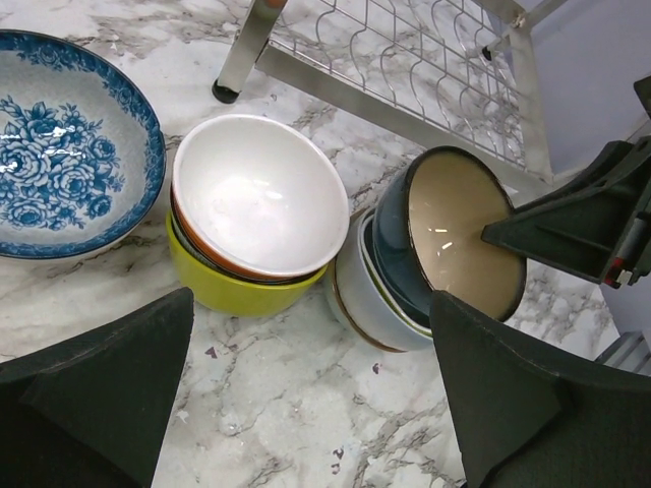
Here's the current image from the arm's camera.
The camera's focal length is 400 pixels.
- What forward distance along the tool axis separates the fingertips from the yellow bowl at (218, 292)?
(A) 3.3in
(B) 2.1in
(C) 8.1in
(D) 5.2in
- B
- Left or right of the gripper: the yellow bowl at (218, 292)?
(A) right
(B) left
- B
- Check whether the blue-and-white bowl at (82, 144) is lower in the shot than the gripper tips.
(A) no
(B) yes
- A
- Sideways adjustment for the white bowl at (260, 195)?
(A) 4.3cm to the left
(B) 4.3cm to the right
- A
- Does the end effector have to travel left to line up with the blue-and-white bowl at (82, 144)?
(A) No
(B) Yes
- B
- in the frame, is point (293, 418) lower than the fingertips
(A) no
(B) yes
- B
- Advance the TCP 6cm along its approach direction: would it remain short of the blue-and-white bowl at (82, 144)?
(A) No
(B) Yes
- B
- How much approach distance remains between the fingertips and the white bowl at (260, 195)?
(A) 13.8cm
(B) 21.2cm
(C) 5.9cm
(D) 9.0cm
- A
